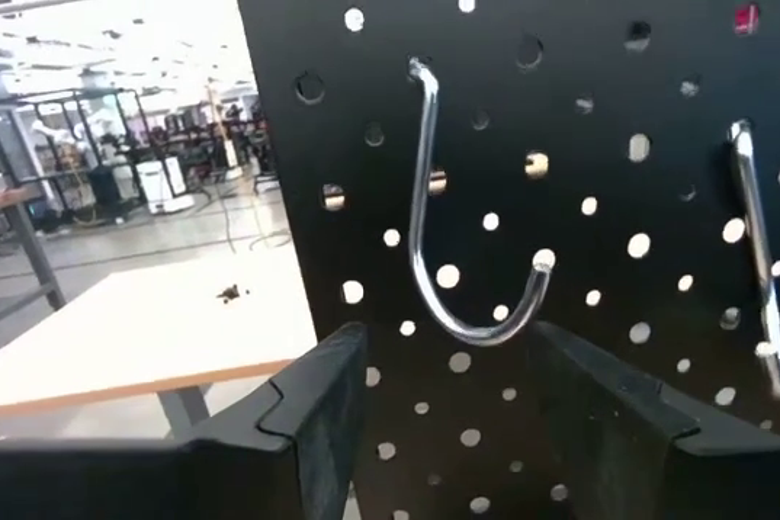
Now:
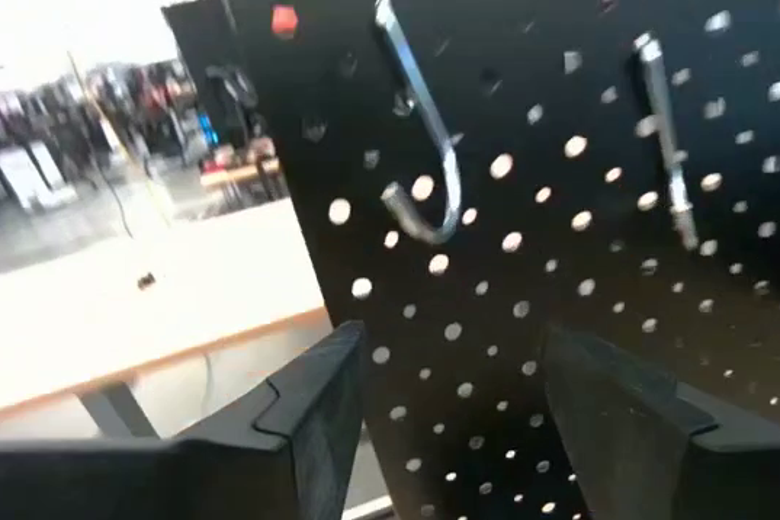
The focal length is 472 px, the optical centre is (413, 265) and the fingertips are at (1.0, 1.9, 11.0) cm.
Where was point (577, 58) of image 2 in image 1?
[645, 146]
